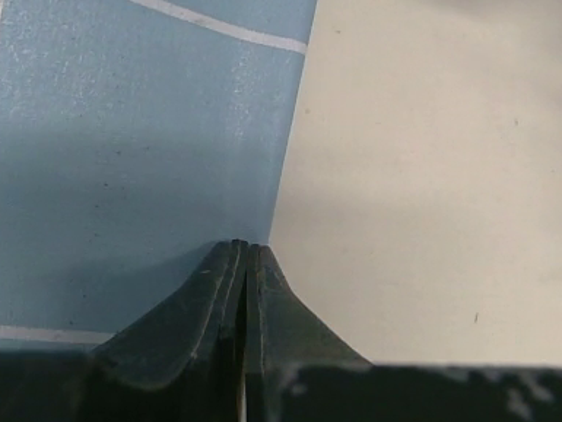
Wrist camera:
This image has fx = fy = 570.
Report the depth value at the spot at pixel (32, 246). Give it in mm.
130 millimetres
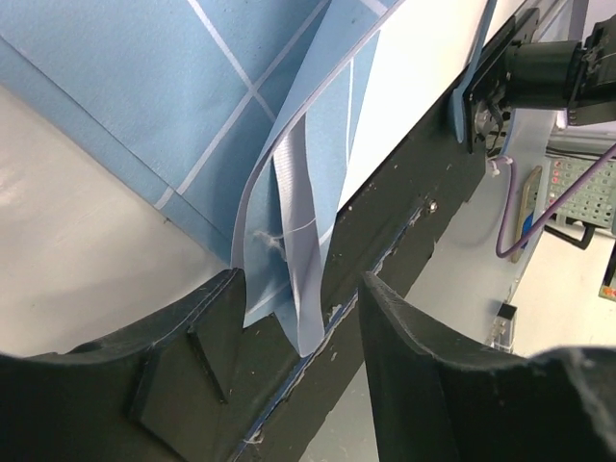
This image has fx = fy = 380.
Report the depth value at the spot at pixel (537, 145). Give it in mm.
620 millimetres
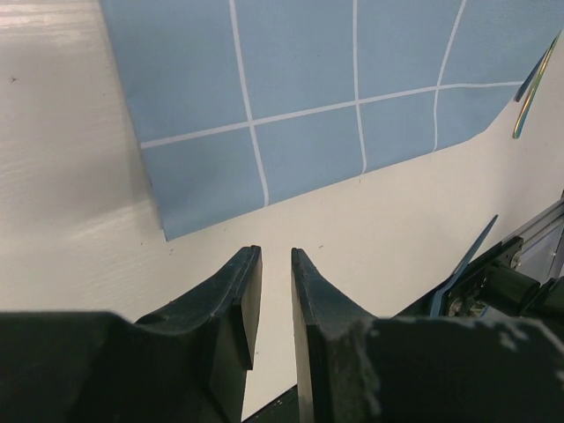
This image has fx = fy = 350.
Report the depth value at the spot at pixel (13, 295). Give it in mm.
174 millimetres
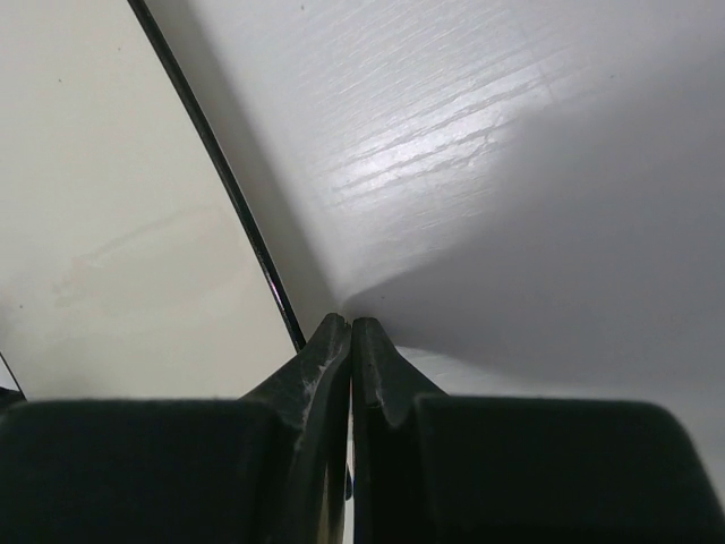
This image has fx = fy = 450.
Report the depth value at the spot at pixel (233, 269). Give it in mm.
158 millimetres
